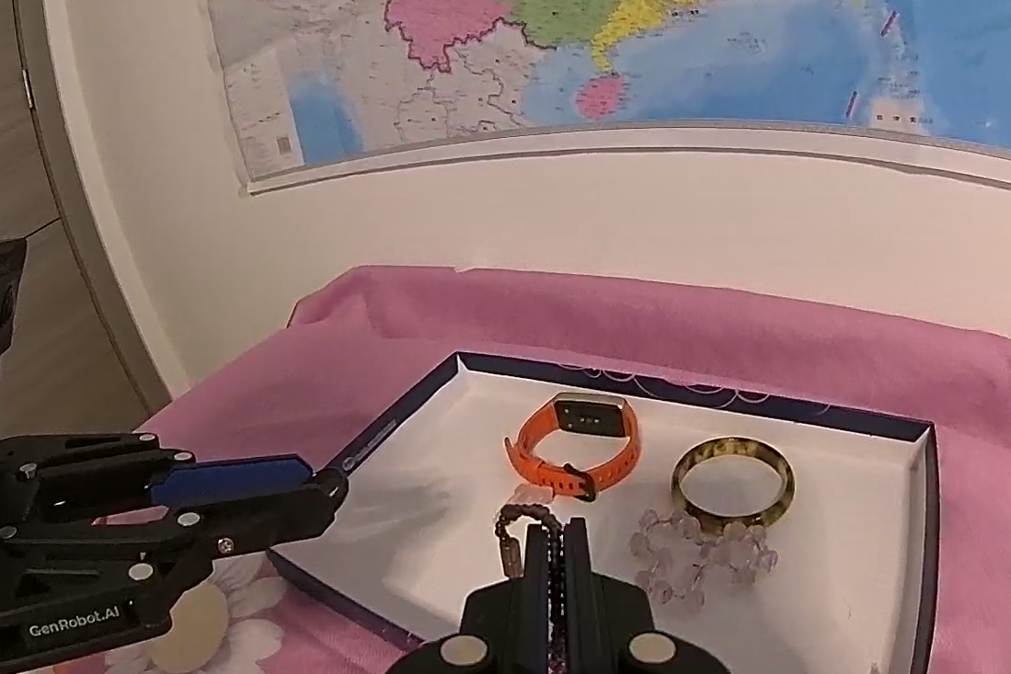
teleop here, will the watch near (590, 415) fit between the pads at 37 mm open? Nope
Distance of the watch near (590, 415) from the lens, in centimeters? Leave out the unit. 31.9
